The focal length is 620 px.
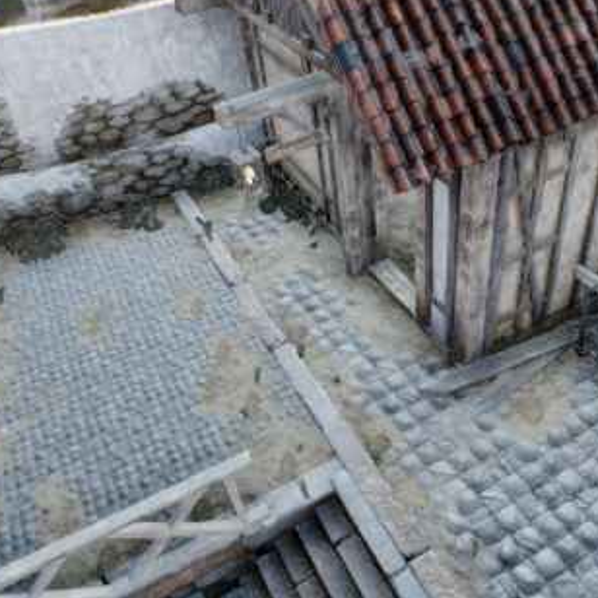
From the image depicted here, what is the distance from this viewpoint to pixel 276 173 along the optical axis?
10949mm

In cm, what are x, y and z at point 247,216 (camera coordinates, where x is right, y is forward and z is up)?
(-83, 1028, 137)

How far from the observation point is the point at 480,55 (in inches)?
209

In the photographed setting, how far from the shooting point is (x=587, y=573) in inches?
217

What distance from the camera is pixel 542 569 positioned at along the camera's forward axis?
18.4ft

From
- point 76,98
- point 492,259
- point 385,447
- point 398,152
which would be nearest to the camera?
point 398,152

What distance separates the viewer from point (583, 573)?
5.53m

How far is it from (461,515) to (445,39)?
4.43m

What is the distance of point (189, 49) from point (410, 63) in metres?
5.92

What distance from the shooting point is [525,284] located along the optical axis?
684cm

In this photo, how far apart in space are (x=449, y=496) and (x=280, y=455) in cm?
184

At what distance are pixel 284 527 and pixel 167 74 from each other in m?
7.37

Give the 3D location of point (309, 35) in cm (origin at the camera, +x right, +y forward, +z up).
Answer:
(13, 698, 298)

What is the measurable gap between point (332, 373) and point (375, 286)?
1639mm

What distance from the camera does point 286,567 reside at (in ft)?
21.6

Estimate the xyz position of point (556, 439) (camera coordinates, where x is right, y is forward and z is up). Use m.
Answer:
(2.73, 6.52, -1.49)

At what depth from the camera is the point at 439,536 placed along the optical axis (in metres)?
5.95

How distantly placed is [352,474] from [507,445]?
1679 mm

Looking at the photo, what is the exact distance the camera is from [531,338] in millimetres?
7568

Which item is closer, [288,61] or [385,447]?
[385,447]

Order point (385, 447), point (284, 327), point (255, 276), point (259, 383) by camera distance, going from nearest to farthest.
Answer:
point (385, 447) < point (259, 383) < point (284, 327) < point (255, 276)

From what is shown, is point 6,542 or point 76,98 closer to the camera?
point 6,542

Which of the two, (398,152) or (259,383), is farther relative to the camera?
(259,383)
